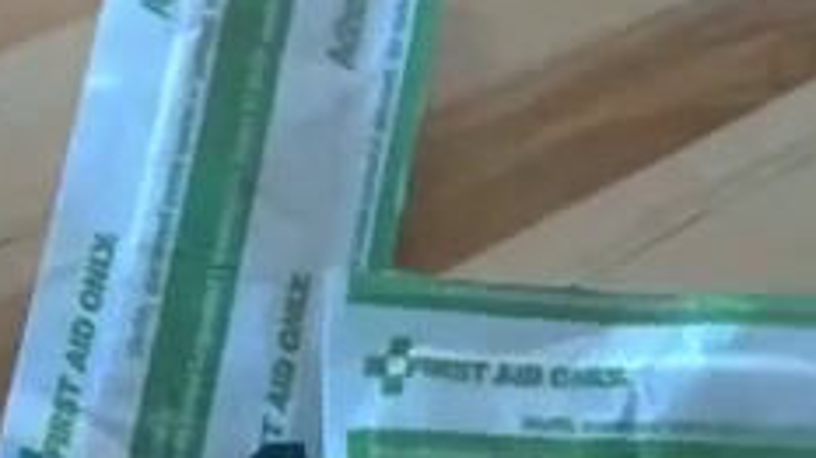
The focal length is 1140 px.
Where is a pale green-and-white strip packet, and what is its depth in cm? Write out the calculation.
Position in the image: (236, 166)
Opposite edges: (75, 133), (396, 209)
Apparent size = sqrt((396 - 75)^2 + (209 - 133)^2) = 330 px
Real size: about 3.0 cm
Depth = focal length * real size / apparent size = 1140 * 3.0 / 330 = 10.4 cm
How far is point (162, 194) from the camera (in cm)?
10.2
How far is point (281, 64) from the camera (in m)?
0.11
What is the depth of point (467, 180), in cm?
10.9
